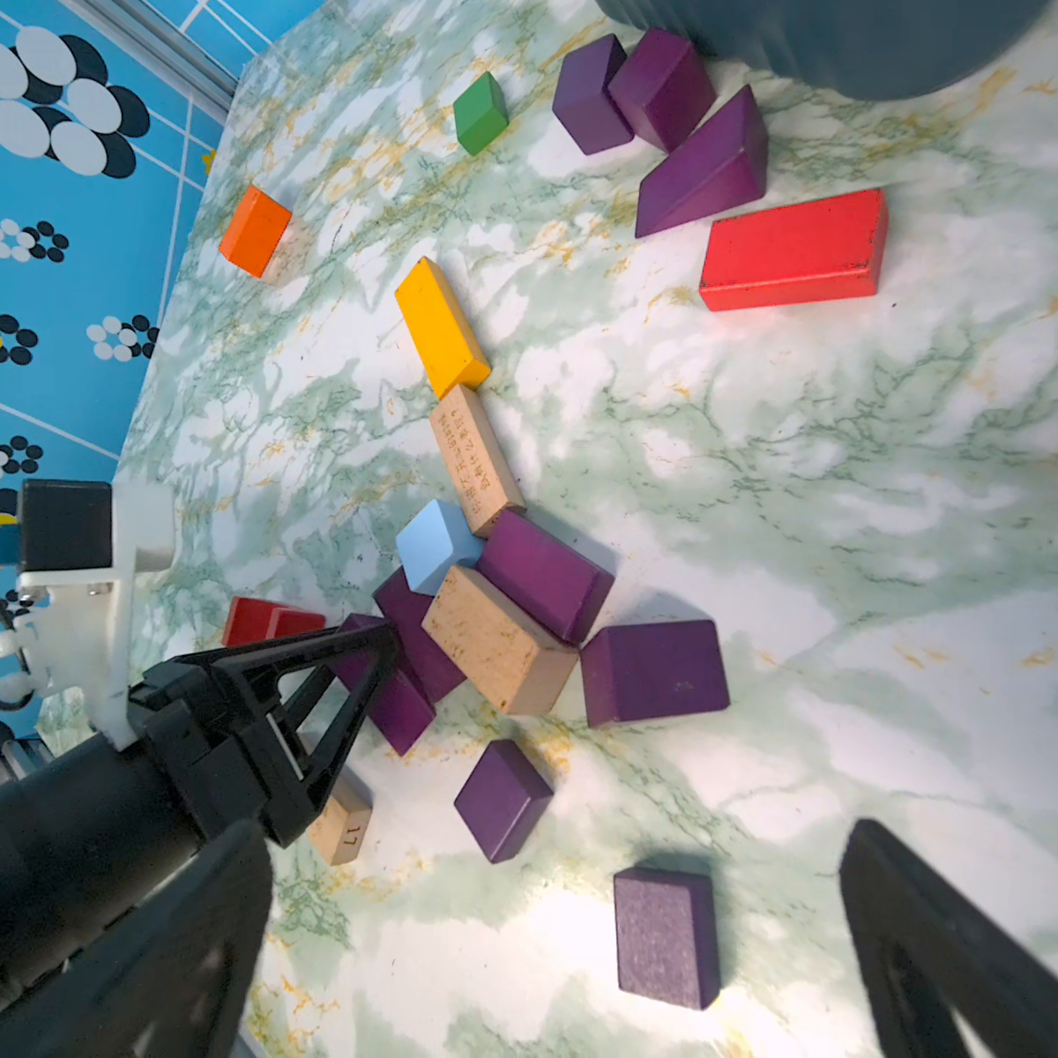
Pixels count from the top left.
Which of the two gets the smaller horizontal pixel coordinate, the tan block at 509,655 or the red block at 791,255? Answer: the tan block
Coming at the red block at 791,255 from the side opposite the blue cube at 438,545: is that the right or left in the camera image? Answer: right
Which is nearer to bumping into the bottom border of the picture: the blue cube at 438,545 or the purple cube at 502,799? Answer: the purple cube
